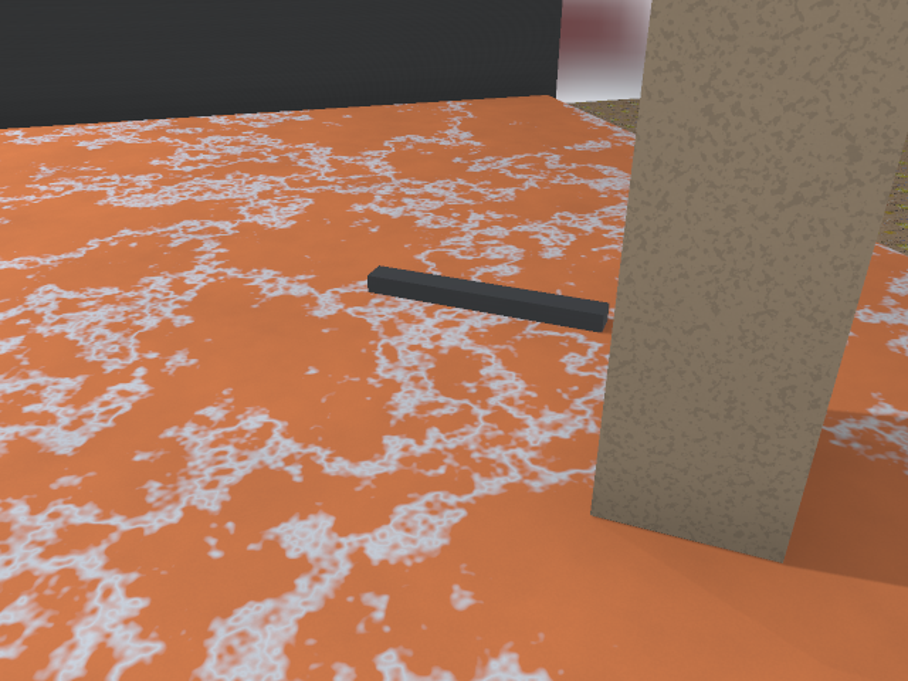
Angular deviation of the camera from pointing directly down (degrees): 61 deg
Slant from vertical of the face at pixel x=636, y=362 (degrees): 0 deg
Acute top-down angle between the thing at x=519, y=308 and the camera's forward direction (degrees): 69 deg
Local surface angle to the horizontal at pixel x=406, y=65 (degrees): 90 deg
